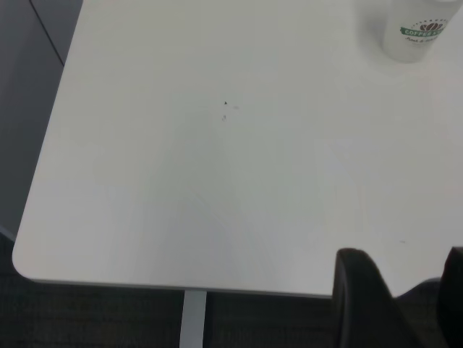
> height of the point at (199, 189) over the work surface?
Its height is 0.0 inches.
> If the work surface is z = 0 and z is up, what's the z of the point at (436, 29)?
Its height is 2.5 inches.
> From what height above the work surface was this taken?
It's 18.4 inches up.
